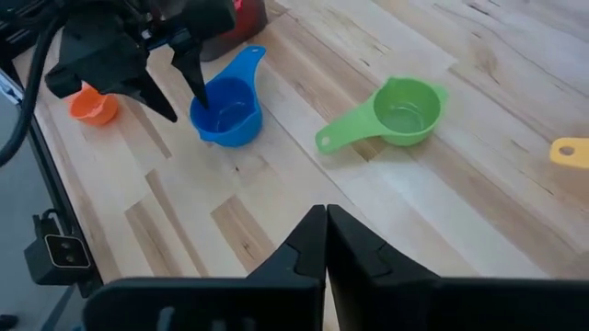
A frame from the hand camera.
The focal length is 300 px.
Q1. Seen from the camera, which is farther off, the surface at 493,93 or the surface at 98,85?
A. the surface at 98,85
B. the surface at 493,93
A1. B.

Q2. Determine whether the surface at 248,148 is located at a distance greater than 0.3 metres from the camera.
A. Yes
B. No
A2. A.

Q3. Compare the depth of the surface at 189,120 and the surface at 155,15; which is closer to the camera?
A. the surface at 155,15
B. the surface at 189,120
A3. A.

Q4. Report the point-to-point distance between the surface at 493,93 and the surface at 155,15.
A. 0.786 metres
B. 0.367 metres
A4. B.

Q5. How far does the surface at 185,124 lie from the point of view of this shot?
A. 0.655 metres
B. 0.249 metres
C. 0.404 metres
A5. C.

